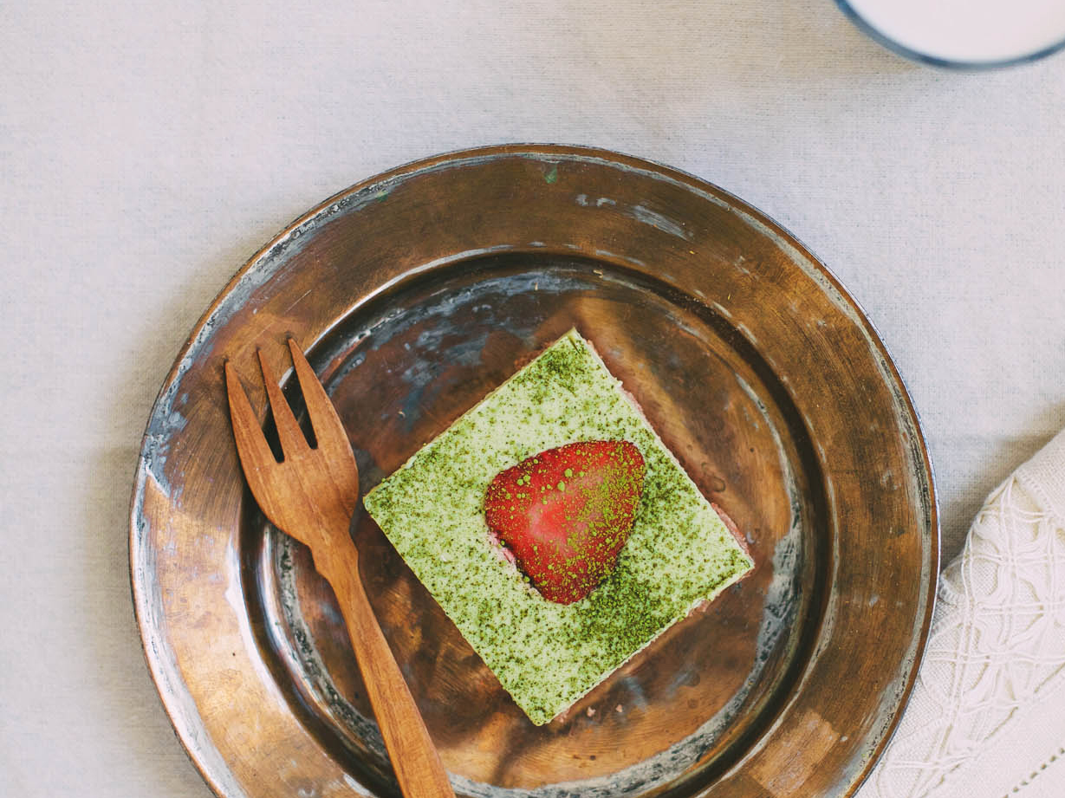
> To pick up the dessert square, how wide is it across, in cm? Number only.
6.4
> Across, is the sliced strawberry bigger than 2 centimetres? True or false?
true
